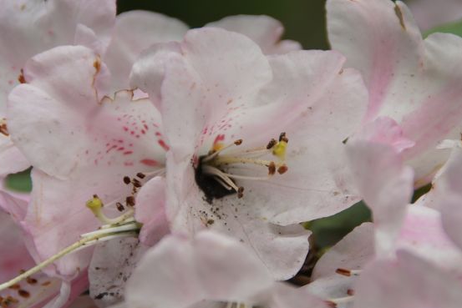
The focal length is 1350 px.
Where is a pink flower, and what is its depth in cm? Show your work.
Location: (252, 138)
Edges: (190, 31), (307, 249)
Size in the image = sqrt((307 - 190)^2 + (249 - 31)^2) = 247 px
Real size ≈ 5.9 cm
Distance from the camera = focal length * real size / size in the image = 1350 * 5.9 / 247 = 32.2 cm
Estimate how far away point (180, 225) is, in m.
0.305
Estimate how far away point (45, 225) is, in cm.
31.6
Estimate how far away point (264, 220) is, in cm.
32.8
